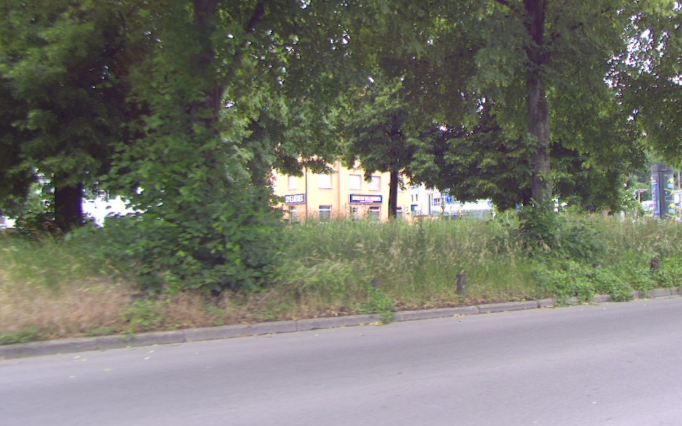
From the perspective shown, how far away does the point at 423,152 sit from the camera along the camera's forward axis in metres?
28.4

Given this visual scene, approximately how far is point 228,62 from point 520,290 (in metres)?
5.93

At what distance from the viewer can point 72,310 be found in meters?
7.06

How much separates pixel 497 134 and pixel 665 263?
17736mm

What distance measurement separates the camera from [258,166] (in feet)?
80.4

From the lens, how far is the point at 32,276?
7.80 m

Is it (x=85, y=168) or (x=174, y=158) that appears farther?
(x=85, y=168)

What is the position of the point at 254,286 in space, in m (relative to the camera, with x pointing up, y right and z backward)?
(-0.89, -1.09, -7.80)

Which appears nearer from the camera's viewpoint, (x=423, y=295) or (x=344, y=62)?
(x=423, y=295)

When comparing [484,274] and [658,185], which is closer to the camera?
[484,274]

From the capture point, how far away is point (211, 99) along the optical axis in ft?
30.5

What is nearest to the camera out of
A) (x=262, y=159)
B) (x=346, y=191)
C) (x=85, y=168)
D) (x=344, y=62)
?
(x=344, y=62)

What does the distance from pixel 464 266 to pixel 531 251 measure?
6.97 ft

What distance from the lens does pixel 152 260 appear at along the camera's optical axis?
8407 millimetres

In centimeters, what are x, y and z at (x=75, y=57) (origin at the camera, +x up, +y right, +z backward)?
(342, -604, -1418)

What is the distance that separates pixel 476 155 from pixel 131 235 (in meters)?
22.1

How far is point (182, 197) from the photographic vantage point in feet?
25.9

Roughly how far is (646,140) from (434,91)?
8.79m

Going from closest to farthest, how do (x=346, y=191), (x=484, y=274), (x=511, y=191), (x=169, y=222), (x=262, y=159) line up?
1. (x=169, y=222)
2. (x=484, y=274)
3. (x=262, y=159)
4. (x=511, y=191)
5. (x=346, y=191)

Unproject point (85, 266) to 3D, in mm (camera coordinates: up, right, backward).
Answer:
(-734, -3627, -8905)

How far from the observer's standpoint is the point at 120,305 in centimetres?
735

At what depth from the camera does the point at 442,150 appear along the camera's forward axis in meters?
28.0

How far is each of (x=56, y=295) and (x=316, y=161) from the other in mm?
18610
